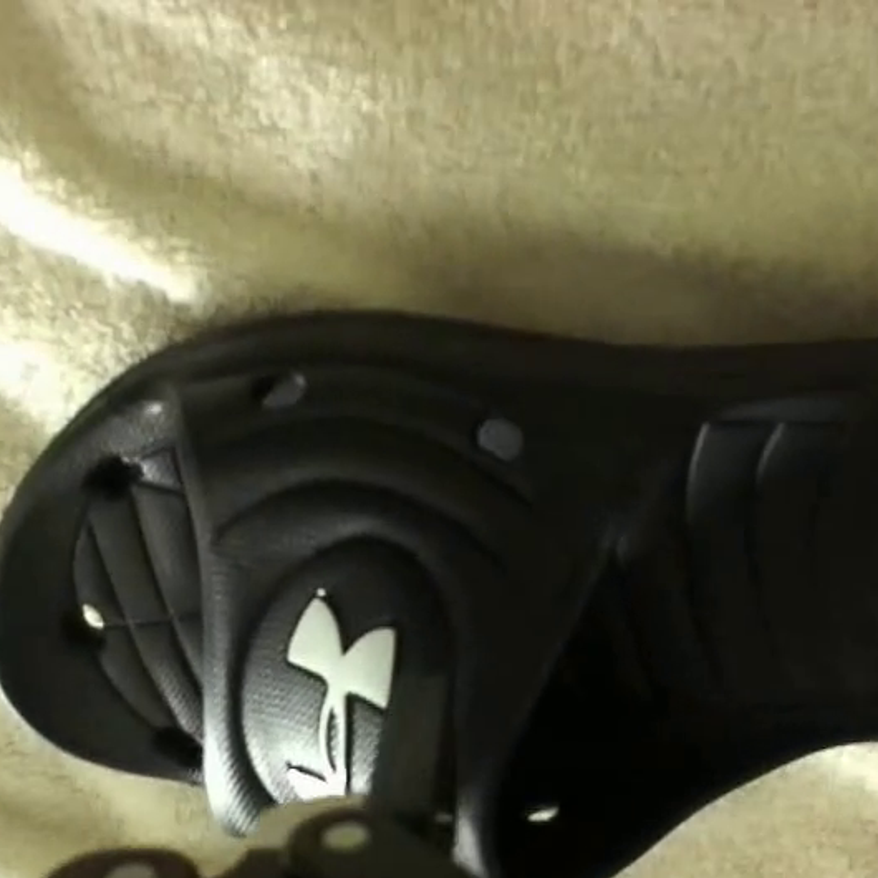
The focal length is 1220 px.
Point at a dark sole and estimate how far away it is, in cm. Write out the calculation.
Position in the image: (731, 557)
Edge pixels: (687, 814), (694, 350)
Size in the image = √((694 − 687)² + (814 − 350)²) = 464 px
Real size ≈ 9.7 cm
Distance = focal length × real size / size in the image = 1220 × 9.7 / 464 = 25.5 cm
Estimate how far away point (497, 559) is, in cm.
22.5
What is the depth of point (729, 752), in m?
0.266
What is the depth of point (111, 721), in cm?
30.7
